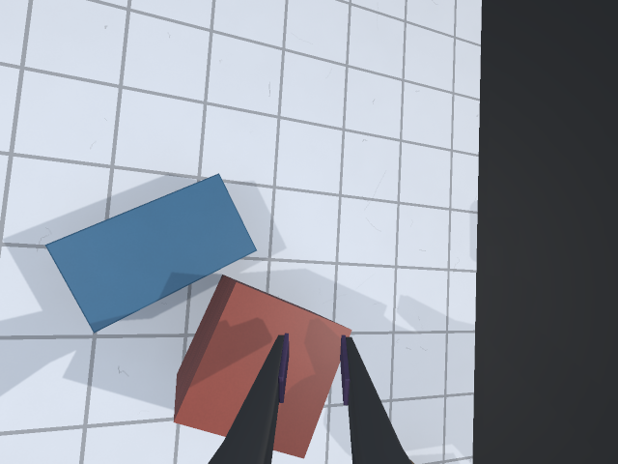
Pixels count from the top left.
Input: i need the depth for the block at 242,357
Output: 148 millimetres
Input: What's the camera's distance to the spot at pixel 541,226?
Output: 1165 millimetres
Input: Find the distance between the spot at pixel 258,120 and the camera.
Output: 217 millimetres
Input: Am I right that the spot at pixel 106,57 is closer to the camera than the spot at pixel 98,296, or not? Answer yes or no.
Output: No
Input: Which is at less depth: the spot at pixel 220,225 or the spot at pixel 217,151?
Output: The spot at pixel 220,225
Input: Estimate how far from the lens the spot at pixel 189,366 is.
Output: 163 millimetres
